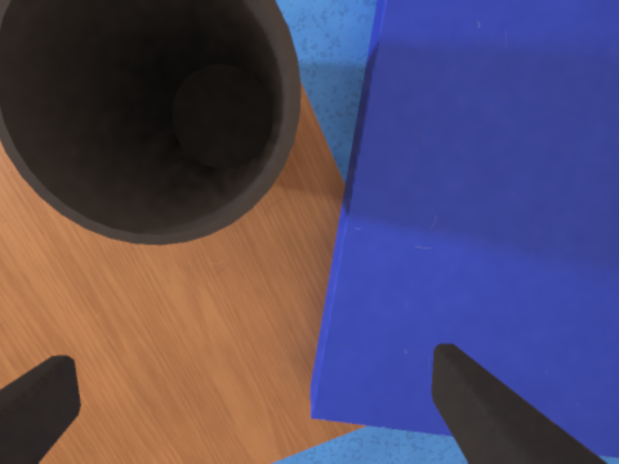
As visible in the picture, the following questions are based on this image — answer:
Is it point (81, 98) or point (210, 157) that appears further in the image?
point (210, 157)

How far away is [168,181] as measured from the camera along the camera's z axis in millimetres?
164

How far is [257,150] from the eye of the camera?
207 millimetres

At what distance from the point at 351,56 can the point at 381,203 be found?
3.01 inches

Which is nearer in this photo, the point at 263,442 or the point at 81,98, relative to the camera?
the point at 81,98

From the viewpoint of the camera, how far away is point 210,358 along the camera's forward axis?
0.236 meters

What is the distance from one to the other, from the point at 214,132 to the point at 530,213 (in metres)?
0.157

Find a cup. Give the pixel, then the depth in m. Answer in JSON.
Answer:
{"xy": [145, 108], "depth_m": 0.177}

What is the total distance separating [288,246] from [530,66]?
0.141 m

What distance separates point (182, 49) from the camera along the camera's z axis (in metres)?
0.173

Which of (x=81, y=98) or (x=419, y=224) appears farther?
(x=419, y=224)

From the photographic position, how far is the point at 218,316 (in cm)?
23.0

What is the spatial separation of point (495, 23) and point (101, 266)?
22.7 cm

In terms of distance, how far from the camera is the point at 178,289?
8.93 inches

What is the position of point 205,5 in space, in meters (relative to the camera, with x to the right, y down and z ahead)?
(-0.034, -0.074, 0.134)

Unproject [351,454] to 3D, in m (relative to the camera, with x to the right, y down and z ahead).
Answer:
(0.026, 0.137, 0.251)

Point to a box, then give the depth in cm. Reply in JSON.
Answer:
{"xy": [537, 221], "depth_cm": 19.1}

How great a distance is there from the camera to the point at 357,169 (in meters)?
0.185

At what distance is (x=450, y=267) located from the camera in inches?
7.67
